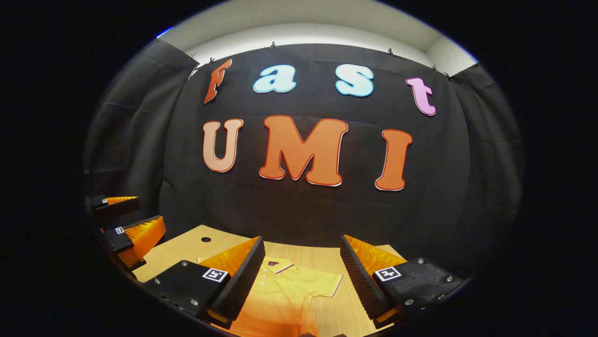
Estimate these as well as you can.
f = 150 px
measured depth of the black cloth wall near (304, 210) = 24.5 inches
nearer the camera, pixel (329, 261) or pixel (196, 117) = Pixel (329, 261)
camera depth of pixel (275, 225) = 25.4 inches
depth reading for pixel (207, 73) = 24.6 inches
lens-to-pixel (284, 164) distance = 23.7 inches
